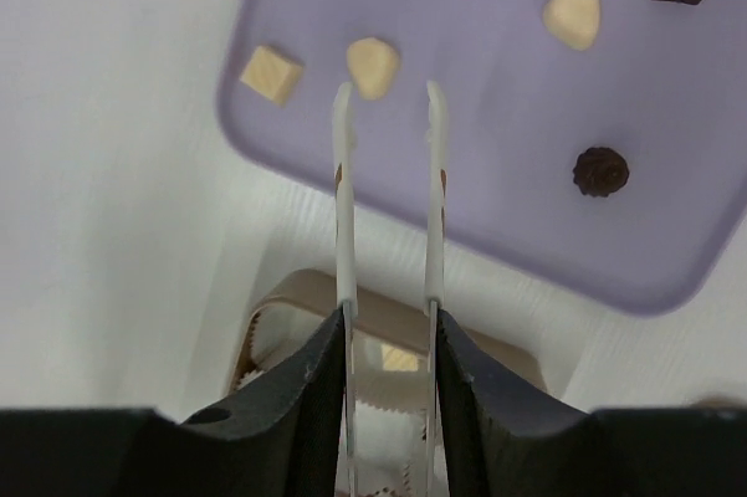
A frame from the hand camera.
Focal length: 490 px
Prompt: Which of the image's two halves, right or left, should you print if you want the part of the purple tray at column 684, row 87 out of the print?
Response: left

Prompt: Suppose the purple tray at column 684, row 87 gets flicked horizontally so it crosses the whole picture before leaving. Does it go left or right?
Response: left

